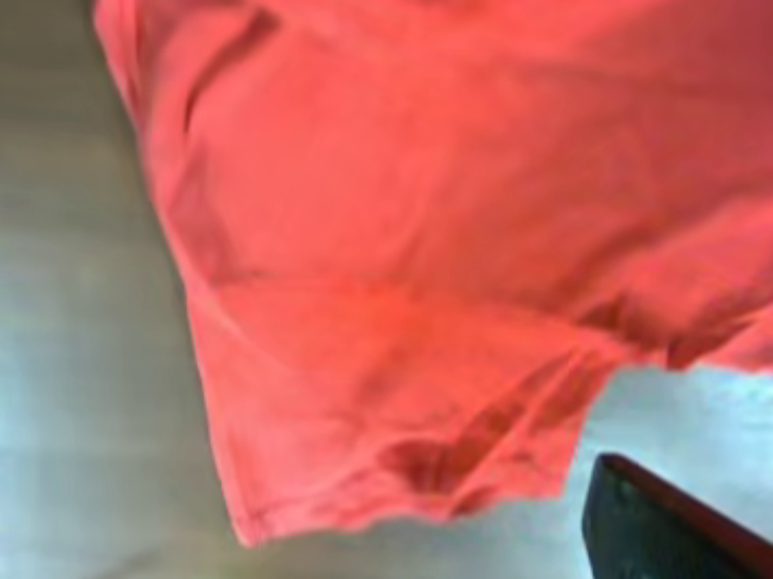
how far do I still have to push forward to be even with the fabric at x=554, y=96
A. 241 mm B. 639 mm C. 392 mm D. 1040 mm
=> A. 241 mm
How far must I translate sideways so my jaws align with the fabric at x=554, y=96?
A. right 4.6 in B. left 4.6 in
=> A. right 4.6 in
